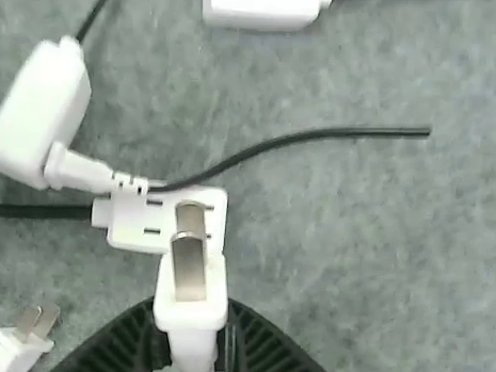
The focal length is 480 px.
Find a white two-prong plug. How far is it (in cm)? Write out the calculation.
Pixel: (190, 300)
Endpoints: (153, 306), (226, 311)
Size in pixels = sqrt((226 - 153)**2 + (311 - 306)**2) = 73 px
Physical size ~ 1.6 cm
Depth = focal length * physical size / size in pixels = 480 * 1.6 / 73 = 10.5 cm
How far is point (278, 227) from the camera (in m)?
0.233
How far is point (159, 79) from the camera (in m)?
0.214
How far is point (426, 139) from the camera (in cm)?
25.0
